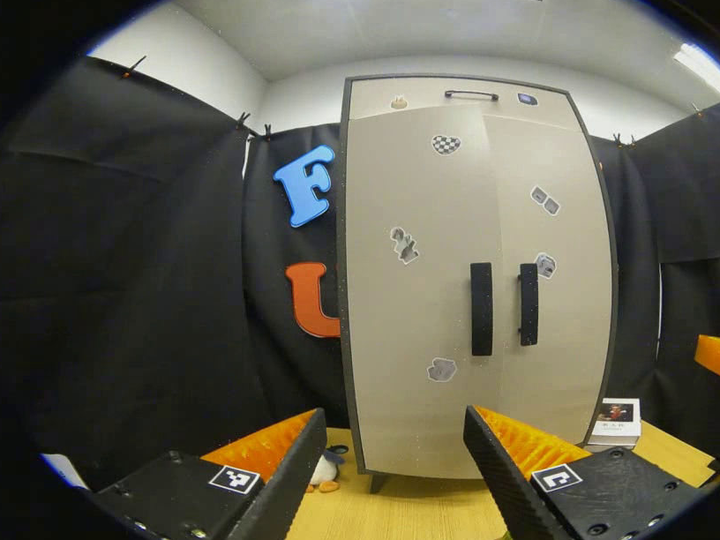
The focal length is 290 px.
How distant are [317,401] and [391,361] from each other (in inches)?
32.41

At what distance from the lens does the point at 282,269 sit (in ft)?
3.77

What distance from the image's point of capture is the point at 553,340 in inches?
14.99

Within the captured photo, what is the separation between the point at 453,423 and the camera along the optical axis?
15.83 inches

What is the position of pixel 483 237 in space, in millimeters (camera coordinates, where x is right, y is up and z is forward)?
(190, 59, 404)

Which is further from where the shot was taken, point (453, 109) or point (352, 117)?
point (352, 117)

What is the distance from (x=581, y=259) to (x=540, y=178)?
177 millimetres

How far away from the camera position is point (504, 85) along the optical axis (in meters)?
0.43

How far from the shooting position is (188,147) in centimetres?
78.6

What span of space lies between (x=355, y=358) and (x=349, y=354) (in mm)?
13

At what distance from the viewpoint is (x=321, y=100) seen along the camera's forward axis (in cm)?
150.8

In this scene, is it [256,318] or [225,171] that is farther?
[256,318]

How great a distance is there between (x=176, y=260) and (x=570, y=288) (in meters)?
1.05

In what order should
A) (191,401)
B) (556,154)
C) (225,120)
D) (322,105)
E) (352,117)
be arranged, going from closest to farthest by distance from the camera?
(556,154) → (352,117) → (191,401) → (225,120) → (322,105)

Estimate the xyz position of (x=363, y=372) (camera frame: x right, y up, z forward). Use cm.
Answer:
(0.2, -20.1, 45.8)

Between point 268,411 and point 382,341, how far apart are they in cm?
99.6

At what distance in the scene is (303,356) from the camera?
109.8 cm

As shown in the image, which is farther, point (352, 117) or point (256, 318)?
point (256, 318)

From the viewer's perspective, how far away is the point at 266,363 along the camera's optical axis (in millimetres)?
1116

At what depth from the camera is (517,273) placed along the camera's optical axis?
15.63 inches

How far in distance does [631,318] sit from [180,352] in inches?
64.51

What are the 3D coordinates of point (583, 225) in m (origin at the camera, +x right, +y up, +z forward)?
(0.387, 0.098, 0.376)

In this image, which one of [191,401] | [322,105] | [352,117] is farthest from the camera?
[322,105]
